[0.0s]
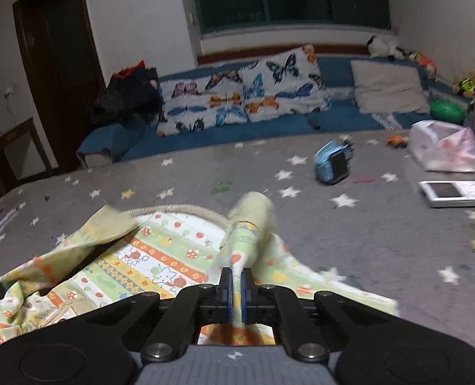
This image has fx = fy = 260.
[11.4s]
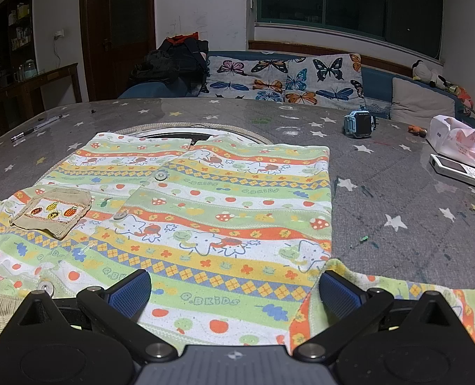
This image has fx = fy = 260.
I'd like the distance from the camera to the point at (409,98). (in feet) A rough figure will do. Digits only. 5
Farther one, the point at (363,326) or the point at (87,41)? point at (87,41)
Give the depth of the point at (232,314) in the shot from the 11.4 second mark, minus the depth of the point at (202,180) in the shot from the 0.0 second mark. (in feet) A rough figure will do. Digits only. -1
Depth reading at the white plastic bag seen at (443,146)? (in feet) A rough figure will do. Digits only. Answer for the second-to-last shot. 1
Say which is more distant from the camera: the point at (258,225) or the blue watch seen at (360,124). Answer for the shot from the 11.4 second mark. blue watch seen at (360,124)
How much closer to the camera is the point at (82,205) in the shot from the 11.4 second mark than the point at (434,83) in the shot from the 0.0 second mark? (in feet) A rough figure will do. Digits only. 4
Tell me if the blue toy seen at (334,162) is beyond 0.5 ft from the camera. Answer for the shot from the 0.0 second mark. yep
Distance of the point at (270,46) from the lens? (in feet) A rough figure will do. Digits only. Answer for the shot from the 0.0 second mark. 7
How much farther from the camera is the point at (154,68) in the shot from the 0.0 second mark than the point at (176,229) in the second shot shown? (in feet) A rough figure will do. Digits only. 5
